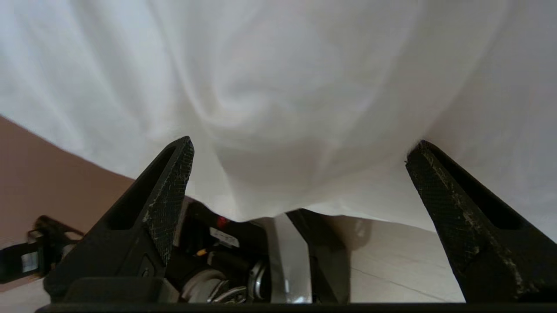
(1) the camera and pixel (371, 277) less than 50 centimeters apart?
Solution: Nope.
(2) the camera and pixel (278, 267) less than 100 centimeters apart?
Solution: Yep.
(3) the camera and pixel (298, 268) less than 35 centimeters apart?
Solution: Nope.
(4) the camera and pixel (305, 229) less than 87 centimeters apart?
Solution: Yep.
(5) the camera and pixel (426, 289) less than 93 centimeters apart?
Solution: Yep.
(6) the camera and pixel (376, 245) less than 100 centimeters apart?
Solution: Yep.
